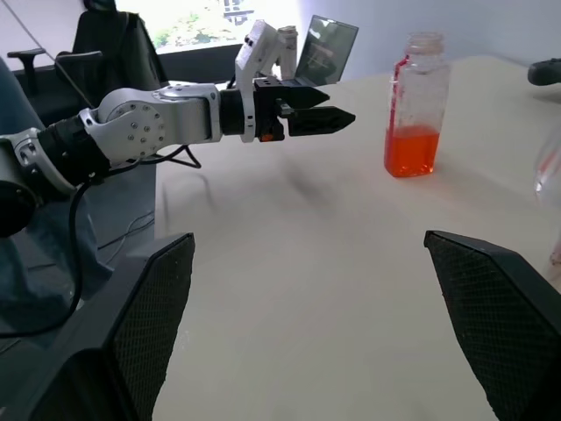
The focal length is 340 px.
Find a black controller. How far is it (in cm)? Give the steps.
Pixel: (544, 74)
Opposite edges: (544, 61), (544, 85)
Size in pixels = 85 − 61 = 24 px
Real size ≈ 3.5 cm
Distance = focal length × real size ÷ size in pixels = 340 × 3.5 ÷ 24 = 49.6 cm
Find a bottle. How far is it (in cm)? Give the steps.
Pixel: (422, 74)
Opposite edges: (410, 175), (425, 32)
Size in pixels = √((425 − 410)² + (175 − 32)²) = 144 px
Real size ≈ 14.8 cm
Distance = focal length × real size ÷ size in pixels = 340 × 14.8 ÷ 144 = 34.9 cm
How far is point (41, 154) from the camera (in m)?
0.304
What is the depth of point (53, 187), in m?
0.323
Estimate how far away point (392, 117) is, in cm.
36.2
